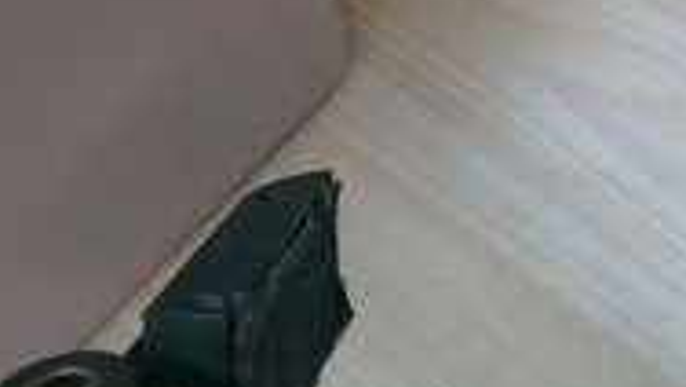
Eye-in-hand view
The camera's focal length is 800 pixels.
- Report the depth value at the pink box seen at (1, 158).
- 16.7 centimetres
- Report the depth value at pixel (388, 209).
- 23.3 centimetres
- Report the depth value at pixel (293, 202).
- 9.4 centimetres
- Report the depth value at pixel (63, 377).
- 7.3 centimetres
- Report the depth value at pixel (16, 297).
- 20.0 centimetres
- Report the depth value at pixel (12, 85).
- 15.6 centimetres
